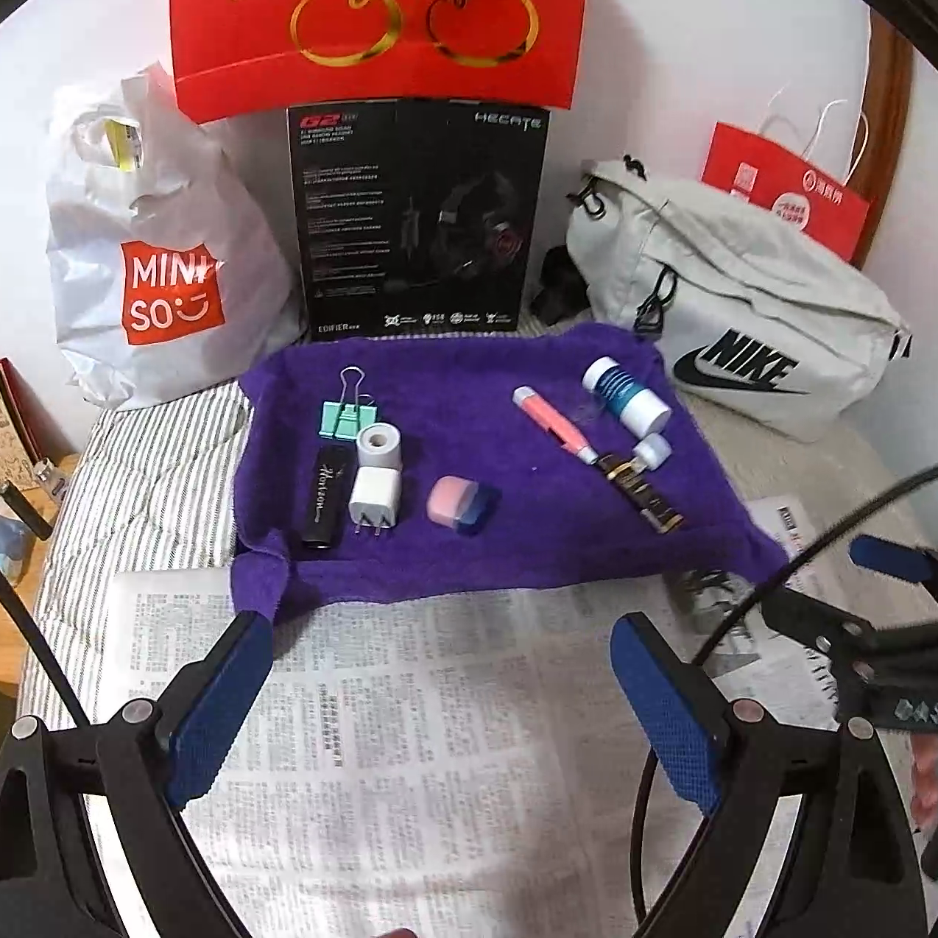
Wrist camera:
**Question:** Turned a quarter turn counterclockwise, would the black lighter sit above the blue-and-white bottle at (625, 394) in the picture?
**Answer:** no

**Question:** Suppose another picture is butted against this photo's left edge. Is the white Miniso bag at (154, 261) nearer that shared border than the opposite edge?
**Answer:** yes

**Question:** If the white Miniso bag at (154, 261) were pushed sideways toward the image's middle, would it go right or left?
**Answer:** right

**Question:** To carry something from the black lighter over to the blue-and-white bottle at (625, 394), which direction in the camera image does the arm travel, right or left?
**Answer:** right

